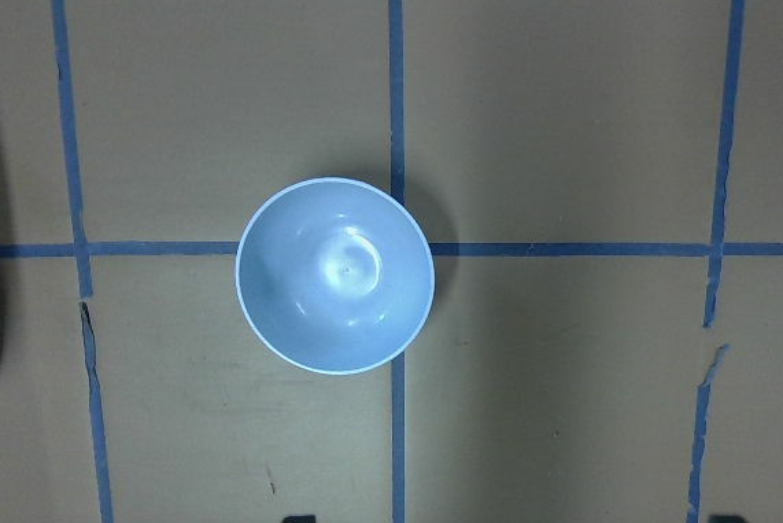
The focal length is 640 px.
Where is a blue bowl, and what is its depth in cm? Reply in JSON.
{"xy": [333, 268], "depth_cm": 48.5}
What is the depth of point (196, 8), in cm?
45.5
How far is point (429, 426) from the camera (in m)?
0.51
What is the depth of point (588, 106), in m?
0.46
